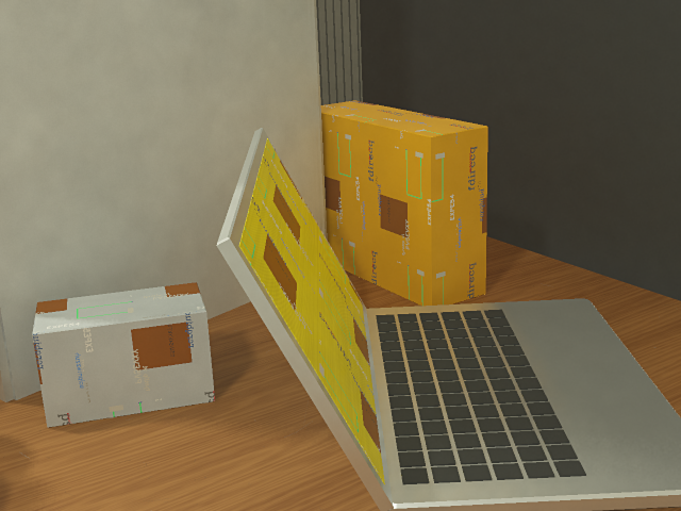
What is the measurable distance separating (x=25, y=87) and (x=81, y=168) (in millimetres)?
77

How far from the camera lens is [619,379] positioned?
662 millimetres

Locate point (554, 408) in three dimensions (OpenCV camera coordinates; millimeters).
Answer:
(148, 106, 625)

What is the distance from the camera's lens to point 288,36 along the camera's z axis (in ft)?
2.772

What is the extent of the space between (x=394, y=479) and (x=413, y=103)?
737mm

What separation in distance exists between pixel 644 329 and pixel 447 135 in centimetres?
23.7

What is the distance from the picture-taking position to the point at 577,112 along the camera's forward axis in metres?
0.971

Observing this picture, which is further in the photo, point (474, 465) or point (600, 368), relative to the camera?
point (600, 368)

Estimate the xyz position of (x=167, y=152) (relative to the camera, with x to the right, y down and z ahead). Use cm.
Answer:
(-14.6, -8.7, 76.2)

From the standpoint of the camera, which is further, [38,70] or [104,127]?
[104,127]

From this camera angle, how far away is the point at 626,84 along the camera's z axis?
0.910 m

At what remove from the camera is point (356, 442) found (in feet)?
1.695

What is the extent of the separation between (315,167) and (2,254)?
341 mm

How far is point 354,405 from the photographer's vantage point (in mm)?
559

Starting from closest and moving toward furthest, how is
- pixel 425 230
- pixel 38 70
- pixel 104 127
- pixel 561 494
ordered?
pixel 561 494 → pixel 38 70 → pixel 104 127 → pixel 425 230

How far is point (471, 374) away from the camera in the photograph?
2.222ft

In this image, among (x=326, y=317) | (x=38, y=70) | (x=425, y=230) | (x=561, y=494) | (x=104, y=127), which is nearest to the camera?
(x=561, y=494)

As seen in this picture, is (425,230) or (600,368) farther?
(425,230)

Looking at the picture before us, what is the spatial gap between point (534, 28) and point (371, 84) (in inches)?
12.70

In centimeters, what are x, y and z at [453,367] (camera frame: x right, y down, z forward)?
(8.6, 8.6, 68.9)

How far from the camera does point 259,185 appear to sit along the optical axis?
0.613 metres

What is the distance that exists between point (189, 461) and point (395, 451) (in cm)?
13.8

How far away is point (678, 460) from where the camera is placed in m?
0.557
